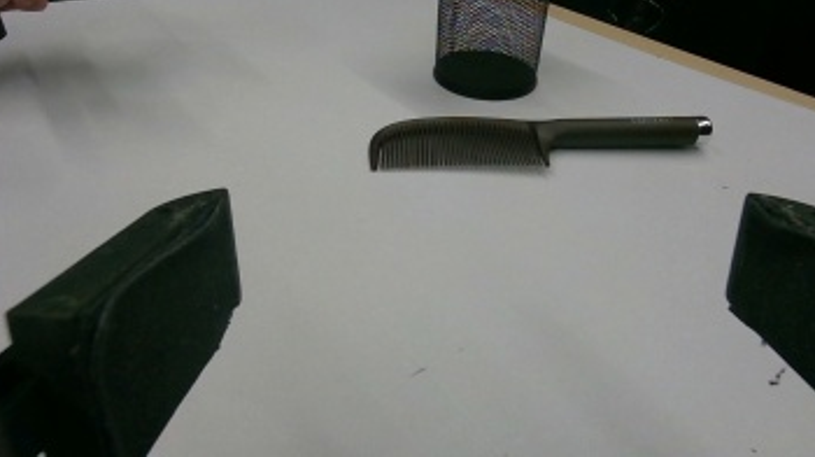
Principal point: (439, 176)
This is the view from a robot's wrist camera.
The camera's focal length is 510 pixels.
Give the 3D coordinates of the comb blade relative to the camera origin, in cm, with the axis convention x right, y down, z forward. [-0.3, -2.2, 31.3]
Give me the signed offset of the handle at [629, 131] from the camera along each of the axes x right, y down, z forward, in cm. [12.0, -2.8, 31.8]
